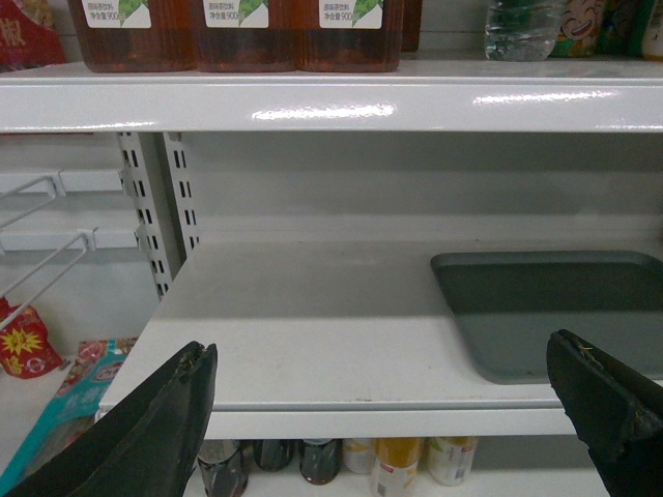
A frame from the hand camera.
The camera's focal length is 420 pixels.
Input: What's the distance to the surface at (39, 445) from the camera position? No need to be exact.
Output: ~58 cm.
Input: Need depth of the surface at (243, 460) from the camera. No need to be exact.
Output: ~59 cm.
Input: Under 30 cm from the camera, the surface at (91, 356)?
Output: No.
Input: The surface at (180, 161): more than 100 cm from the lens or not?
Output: No.
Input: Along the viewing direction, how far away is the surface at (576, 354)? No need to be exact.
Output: ~9 cm.
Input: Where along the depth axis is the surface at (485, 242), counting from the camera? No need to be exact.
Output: ~68 cm.
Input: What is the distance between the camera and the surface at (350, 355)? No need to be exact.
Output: ~46 cm.
